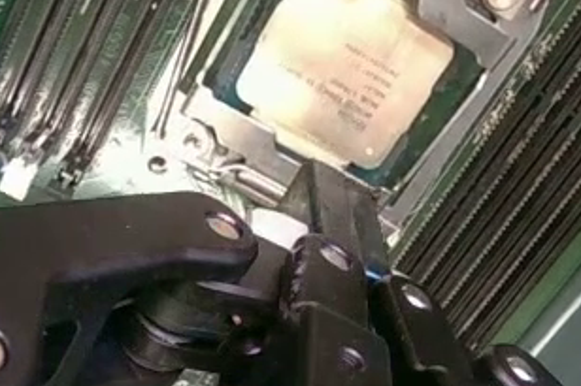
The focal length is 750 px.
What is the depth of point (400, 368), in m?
0.11
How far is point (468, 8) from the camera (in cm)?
18.0
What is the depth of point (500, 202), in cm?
20.6
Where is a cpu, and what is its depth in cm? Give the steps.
Position in the image: (346, 64)
Opposite edges: (268, 23), (417, 116)
Apparent span = sqrt((417 - 268)**2 + (116 - 23)**2) = 176 px
Real span ~ 4.4 cm
Depth = focal length * real span / apparent span = 750 * 4.4 / 176 = 18.8 cm
